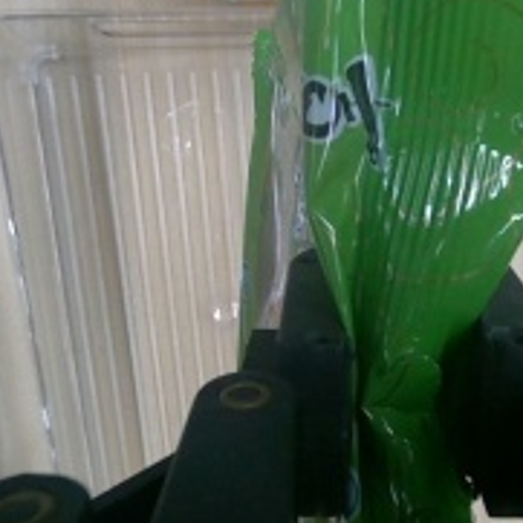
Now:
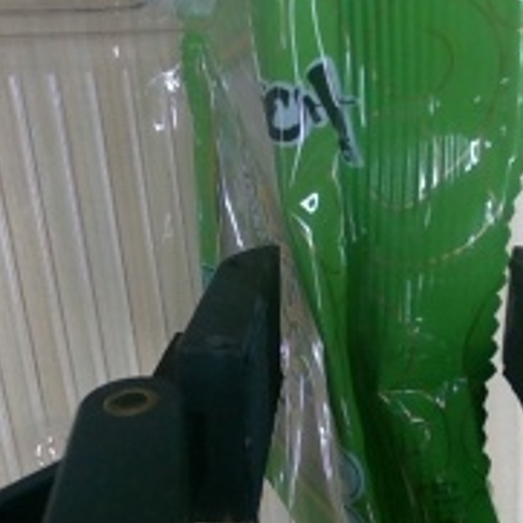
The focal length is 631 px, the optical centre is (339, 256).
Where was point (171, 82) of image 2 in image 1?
hidden
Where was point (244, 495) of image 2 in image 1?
on the gripper
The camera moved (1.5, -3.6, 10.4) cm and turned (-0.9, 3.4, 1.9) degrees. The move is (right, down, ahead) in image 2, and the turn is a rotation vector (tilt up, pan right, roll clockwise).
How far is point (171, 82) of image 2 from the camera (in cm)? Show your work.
Same point in image 1: hidden, so can't triangulate
Depth by eye ≈ 19.6 cm
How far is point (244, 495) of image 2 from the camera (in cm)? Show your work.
Same point in image 1: it moves with the camera, so can't triangulate
Depth by eye ≈ 7.5 cm
